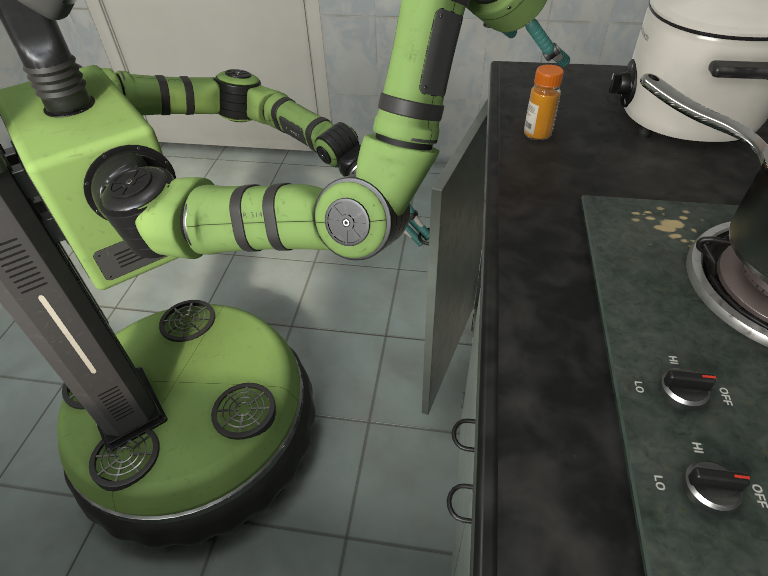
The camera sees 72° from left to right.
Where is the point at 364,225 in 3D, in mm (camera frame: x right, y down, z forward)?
(-20, -64, 547)

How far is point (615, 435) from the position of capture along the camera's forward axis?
47.5 centimetres

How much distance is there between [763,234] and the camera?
0.512 meters

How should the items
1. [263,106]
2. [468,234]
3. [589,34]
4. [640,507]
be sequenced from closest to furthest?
[640,507] < [263,106] < [468,234] < [589,34]

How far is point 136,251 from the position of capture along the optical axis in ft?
2.276

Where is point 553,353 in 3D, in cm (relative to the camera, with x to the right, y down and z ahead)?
(17.3, 6.7, 54.1)

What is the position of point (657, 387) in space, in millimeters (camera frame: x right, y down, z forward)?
(258, 94, 500)

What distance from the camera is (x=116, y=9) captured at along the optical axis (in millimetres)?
2005

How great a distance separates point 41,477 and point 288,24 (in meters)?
1.646

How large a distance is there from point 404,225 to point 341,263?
1232mm

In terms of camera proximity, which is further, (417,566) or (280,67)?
(280,67)

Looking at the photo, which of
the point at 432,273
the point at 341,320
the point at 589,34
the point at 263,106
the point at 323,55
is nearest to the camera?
the point at 432,273

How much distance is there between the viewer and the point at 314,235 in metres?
0.589

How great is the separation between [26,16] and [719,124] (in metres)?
0.829

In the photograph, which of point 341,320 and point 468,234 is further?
point 341,320

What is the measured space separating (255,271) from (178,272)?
265 millimetres

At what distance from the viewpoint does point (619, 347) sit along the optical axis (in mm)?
534

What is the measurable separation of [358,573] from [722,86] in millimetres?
1106

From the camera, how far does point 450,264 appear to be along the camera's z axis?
104.2cm

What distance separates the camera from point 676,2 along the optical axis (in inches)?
29.17

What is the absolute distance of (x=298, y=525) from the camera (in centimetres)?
121.0

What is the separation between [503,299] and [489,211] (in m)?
0.158

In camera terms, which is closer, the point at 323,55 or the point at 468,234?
the point at 468,234
